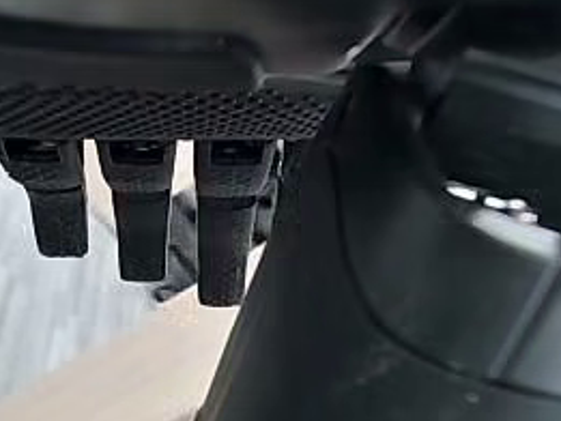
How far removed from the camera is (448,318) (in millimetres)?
53

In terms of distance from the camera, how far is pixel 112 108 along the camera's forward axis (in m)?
0.086

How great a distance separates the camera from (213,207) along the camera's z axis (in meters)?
0.153

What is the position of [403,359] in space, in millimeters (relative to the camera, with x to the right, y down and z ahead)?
(10, 12, 55)

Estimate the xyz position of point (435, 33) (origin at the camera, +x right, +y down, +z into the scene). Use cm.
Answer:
(1.3, -1.5, 5.9)

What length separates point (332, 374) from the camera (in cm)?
5.7

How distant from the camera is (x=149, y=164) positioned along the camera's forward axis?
0.149m

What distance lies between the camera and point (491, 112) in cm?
5.5

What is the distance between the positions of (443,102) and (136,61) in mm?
27

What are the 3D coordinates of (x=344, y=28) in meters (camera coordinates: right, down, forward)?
(0.005, -0.015, 0.056)

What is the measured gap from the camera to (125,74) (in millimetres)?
61

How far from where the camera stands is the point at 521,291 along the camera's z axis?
0.171 ft

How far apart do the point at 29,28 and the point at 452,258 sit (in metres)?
0.039

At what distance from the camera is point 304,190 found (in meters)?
0.061
